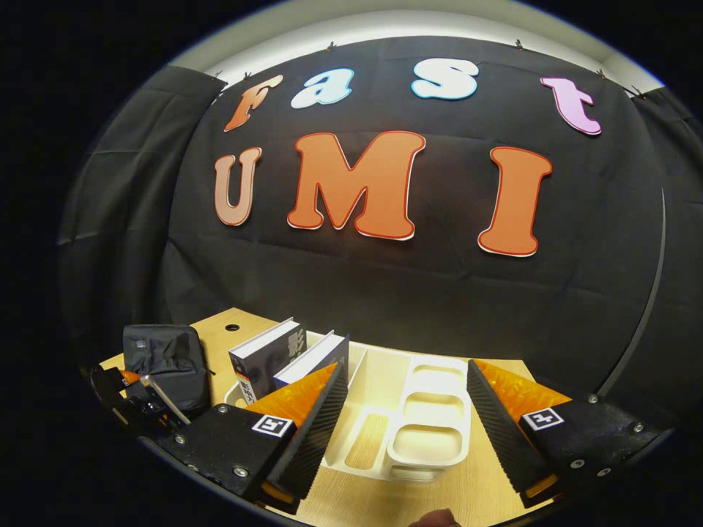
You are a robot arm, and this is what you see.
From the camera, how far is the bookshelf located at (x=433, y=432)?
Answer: 207 mm
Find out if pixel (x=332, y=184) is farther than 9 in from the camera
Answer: yes
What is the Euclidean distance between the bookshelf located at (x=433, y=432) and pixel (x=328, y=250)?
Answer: 532 mm
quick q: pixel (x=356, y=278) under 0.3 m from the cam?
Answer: no
